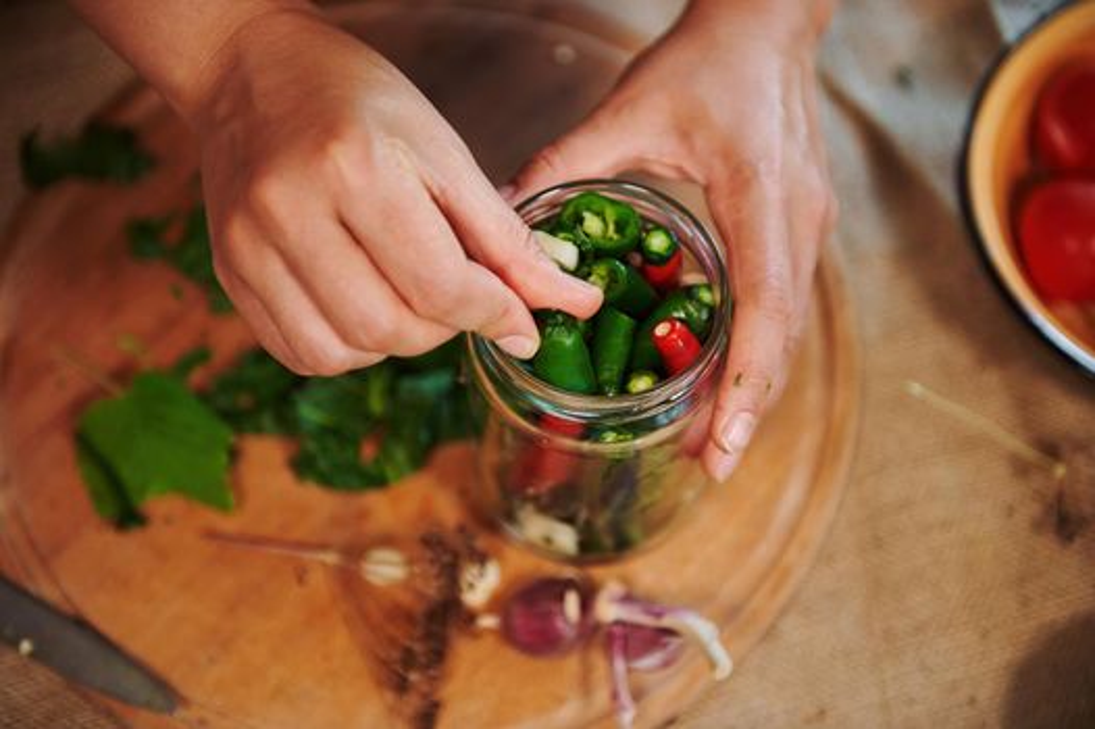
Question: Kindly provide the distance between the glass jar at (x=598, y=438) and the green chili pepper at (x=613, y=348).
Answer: 30 millimetres

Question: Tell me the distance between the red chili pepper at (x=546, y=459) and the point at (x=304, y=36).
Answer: 164 millimetres

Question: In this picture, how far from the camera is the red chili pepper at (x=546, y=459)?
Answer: 520 millimetres

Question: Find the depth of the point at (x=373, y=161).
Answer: 415 millimetres

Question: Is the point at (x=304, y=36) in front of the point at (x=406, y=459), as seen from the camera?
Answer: yes

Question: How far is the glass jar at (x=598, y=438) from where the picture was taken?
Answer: 485 millimetres

